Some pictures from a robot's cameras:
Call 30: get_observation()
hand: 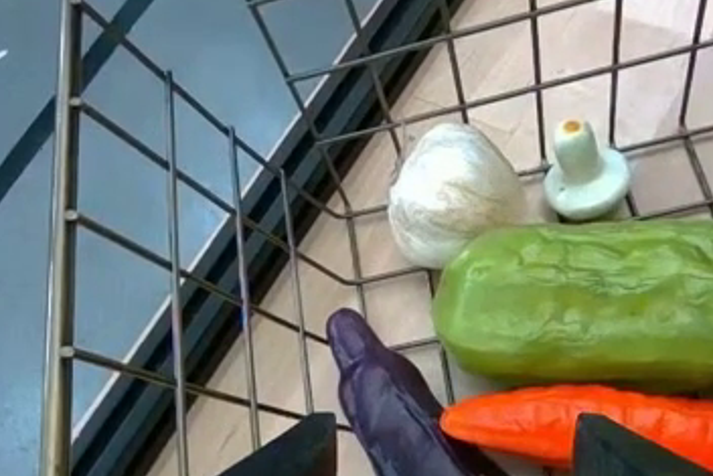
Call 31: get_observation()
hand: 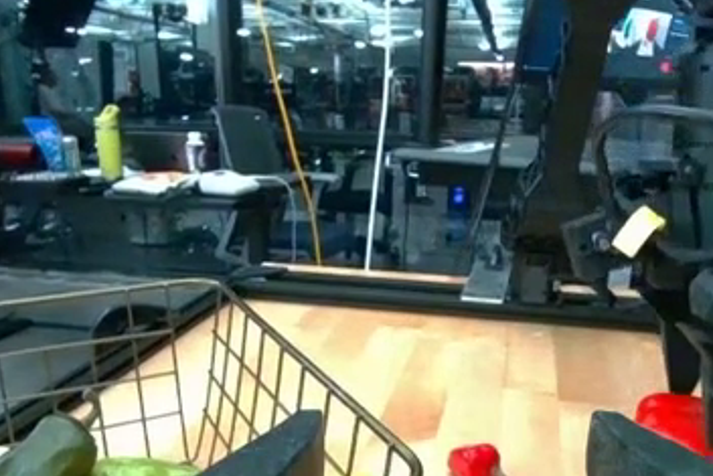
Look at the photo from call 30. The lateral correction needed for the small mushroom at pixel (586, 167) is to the right.
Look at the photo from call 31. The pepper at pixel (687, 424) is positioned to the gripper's right.
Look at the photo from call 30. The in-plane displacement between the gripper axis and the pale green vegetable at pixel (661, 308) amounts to 5.7 centimeters to the right and 0.1 centimeters up.
